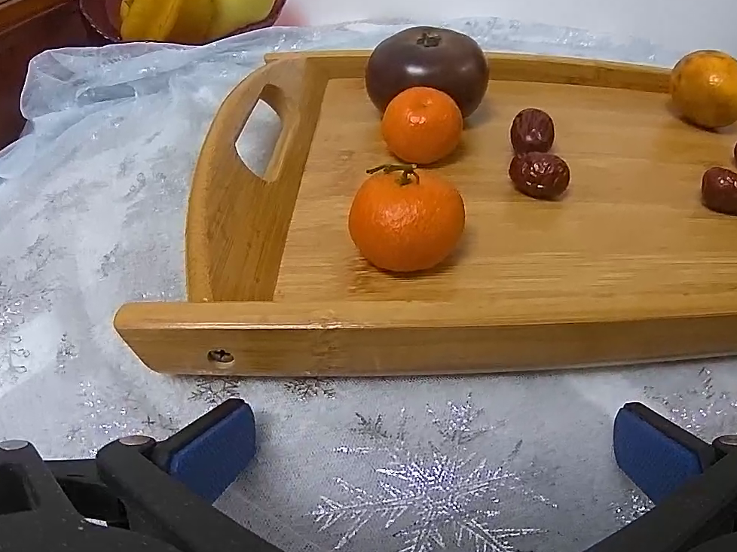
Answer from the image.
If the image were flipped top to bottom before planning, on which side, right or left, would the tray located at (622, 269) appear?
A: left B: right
B

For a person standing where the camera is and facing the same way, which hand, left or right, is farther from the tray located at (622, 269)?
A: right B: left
B

